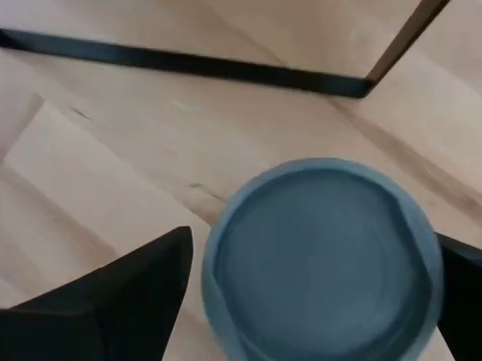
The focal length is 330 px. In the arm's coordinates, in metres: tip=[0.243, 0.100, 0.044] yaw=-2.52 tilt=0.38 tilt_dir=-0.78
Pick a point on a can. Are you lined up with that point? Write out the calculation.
Can: at (321, 255)
Spot straight below the gripper: (304, 237)
Gap right in the image ~ 0.004 m
Gap up in the image ~ -0.002 m
Image right, in the arm's axes = (cos(yaw), sin(yaw)) = (cos(-2.52), sin(-2.52)) = (-0.813, -0.582)
Image up, in the arm's axes = (-sin(yaw), cos(yaw)) = (0.582, -0.813)
Move = gap right * image right + gap up * image up = 0.004 * (-0.813, -0.582) + (-0.002) * (0.582, -0.813) = (-0.004, -0.001) m
Goal = tip + move = (0.243, 0.100) + (-0.004, -0.001) = (0.239, 0.099) m
Length of the move = sqrt((-0.004)**2 + (-0.001)**2) = 0.004 m
Lined up (within 0.02 m)? 0.004 < 0.02, so yes
